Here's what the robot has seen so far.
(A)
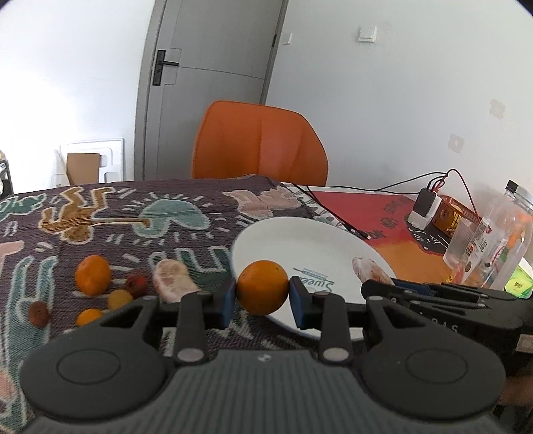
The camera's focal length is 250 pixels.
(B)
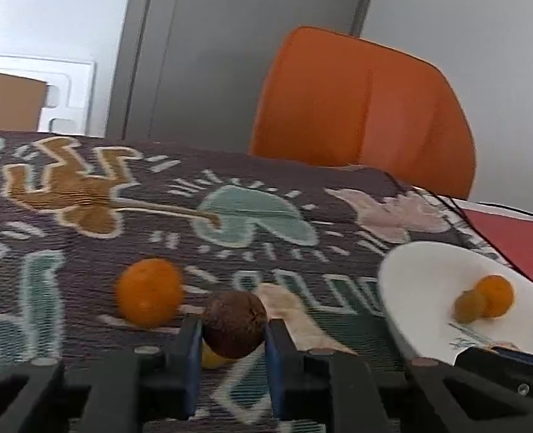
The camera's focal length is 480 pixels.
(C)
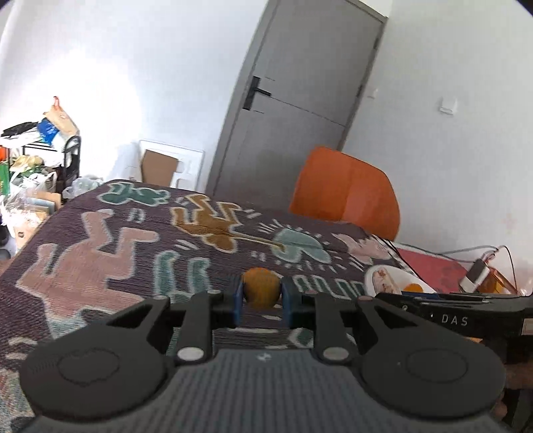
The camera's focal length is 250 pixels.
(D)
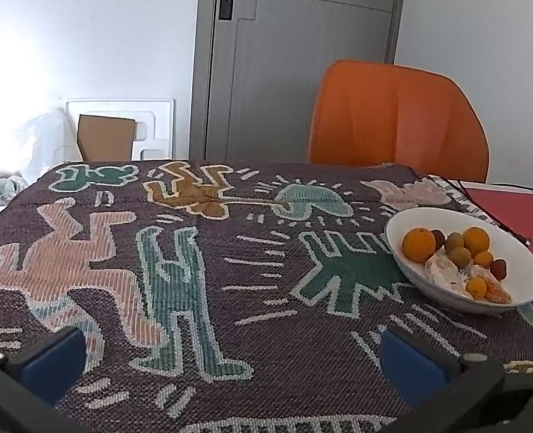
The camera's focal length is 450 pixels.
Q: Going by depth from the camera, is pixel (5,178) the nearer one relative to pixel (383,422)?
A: no
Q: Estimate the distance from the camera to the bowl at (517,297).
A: about 44.0cm
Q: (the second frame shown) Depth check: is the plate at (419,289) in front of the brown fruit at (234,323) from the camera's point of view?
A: no
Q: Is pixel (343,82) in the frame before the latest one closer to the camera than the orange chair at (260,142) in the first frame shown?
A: no
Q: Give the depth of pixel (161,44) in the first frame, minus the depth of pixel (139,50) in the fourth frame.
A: -55.1cm
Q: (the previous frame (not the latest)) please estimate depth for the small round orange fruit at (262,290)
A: about 13.0cm
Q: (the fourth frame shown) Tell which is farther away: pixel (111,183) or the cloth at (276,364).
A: pixel (111,183)
